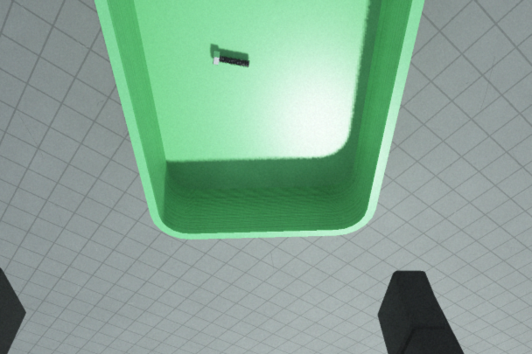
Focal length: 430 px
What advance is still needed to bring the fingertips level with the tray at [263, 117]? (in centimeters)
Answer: roughly 14.9 centimetres
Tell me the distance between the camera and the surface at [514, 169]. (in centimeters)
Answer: roughly 27.3 centimetres
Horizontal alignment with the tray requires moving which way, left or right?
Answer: right
